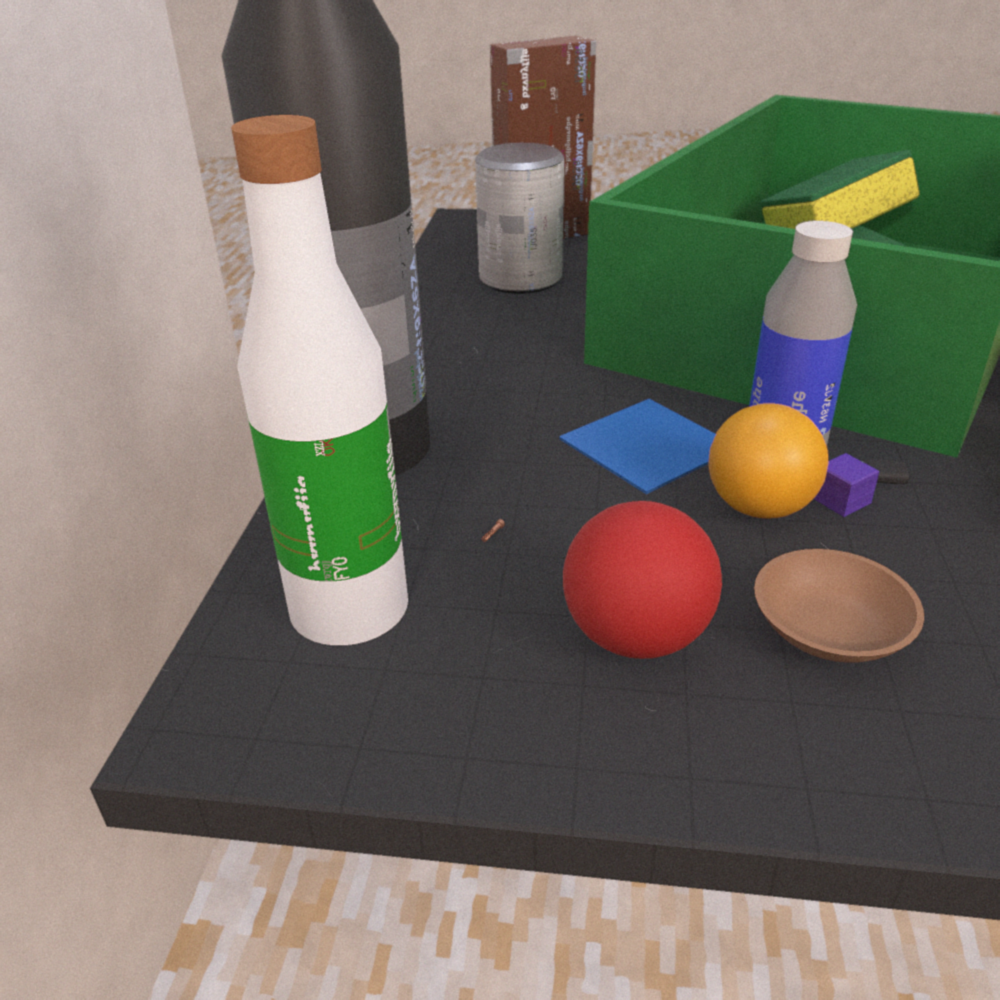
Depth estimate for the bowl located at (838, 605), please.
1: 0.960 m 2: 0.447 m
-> 2
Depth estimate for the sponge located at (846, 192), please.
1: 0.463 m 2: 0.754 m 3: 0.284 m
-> 2
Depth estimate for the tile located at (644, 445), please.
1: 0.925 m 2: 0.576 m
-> 2
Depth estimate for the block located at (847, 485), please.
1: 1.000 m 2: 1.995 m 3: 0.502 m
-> 3
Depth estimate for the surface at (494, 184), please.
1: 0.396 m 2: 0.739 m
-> 2
